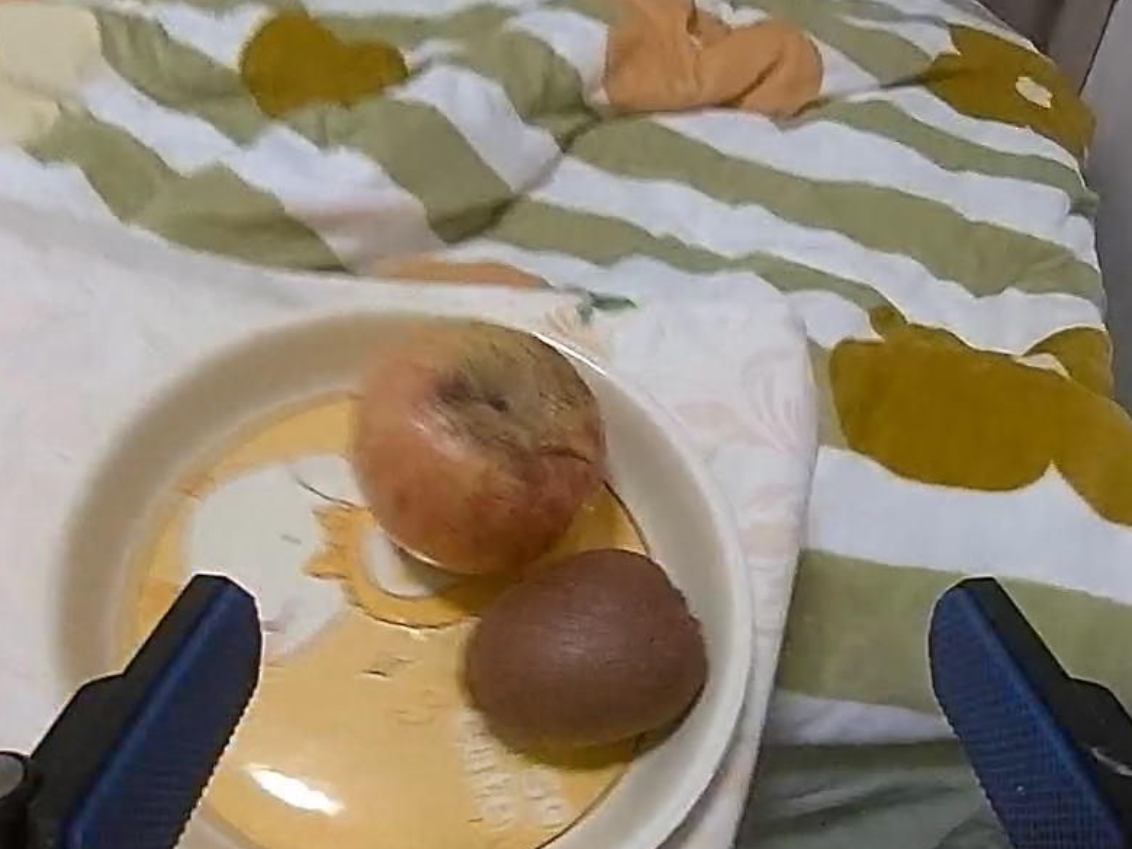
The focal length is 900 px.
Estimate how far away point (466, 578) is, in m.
0.261
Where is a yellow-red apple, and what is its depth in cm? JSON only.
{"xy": [479, 469], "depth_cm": 21.9}
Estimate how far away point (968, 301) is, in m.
0.648
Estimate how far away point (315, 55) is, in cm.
69.3
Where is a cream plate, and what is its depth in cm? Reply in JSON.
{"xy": [153, 433], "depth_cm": 25.3}
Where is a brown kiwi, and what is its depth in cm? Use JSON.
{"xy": [588, 650], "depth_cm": 21.3}
